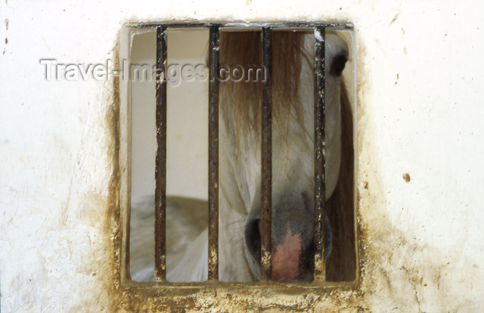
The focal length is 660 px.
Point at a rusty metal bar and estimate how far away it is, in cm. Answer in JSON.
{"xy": [212, 156], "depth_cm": 108.6}
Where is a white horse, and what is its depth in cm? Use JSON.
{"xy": [250, 173], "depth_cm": 143.0}
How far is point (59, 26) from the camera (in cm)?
106.8
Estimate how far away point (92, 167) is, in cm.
106.5
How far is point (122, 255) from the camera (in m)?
1.072
